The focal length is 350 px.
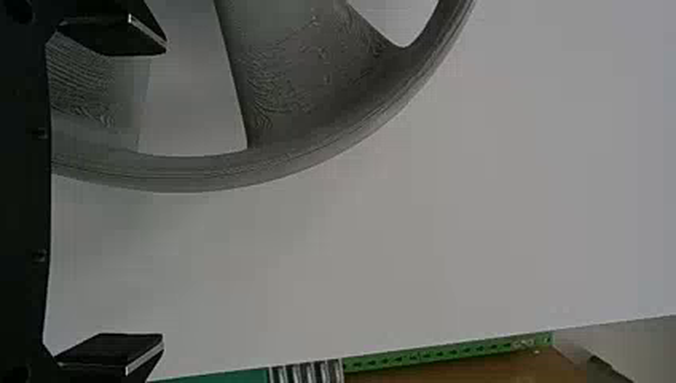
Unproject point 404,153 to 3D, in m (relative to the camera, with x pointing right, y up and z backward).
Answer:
(0.047, 0.030, -0.251)

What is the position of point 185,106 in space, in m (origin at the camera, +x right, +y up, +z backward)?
(-0.107, 0.062, -0.238)

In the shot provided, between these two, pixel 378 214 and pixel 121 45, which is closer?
pixel 121 45

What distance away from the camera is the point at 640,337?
1223 mm

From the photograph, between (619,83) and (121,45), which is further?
(619,83)

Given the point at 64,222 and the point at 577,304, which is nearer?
the point at 64,222

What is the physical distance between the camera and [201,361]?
0.849 ft

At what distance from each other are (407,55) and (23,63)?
124mm

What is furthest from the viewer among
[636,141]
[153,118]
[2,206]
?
[636,141]

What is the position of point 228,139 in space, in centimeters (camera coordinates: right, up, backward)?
(-7.8, 3.9, -24.3)

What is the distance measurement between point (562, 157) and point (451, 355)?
1.118 metres

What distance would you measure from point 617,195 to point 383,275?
0.634 ft

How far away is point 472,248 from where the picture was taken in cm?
26.2

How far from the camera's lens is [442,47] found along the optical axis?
131 mm

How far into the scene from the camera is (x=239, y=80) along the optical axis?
157 millimetres

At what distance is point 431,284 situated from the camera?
0.263 metres

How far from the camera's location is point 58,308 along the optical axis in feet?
0.812

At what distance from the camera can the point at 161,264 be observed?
0.249m

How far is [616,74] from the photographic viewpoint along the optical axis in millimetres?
255

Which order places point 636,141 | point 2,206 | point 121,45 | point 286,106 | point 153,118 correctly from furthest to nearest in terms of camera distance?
point 636,141
point 153,118
point 286,106
point 121,45
point 2,206

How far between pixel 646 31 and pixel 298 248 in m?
0.304

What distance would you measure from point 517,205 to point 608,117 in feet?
0.313

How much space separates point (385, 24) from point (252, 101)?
134mm
